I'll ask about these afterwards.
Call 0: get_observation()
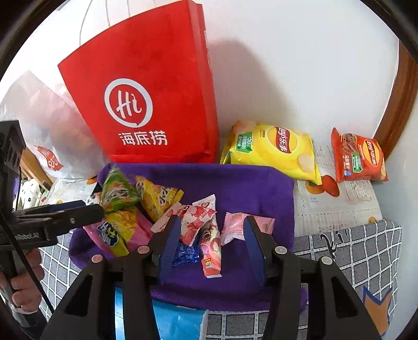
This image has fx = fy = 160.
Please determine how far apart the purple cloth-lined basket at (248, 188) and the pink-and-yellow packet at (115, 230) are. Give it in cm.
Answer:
20.4
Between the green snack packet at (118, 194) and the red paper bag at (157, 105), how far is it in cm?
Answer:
13.3
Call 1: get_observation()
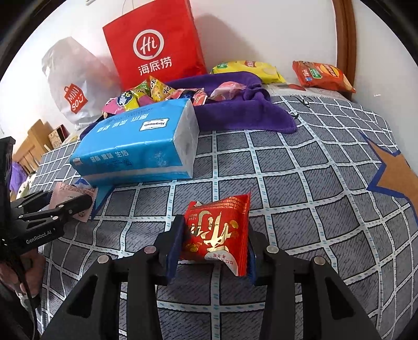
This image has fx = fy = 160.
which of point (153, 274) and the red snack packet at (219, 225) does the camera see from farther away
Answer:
red snack packet at (219, 225)
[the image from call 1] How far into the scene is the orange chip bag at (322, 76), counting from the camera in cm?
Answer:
29.0
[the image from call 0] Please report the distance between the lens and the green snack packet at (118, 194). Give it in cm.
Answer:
19.9
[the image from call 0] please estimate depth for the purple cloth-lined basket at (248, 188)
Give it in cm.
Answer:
25.2
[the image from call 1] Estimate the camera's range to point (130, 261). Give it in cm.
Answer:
6.7
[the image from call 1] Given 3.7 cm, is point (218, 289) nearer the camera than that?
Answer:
No
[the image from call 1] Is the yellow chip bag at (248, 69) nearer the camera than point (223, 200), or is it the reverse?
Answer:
point (223, 200)
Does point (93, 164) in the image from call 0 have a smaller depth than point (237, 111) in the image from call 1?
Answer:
No
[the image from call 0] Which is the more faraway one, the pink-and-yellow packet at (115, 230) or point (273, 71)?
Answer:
point (273, 71)
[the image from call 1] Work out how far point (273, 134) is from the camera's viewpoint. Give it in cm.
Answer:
18.9
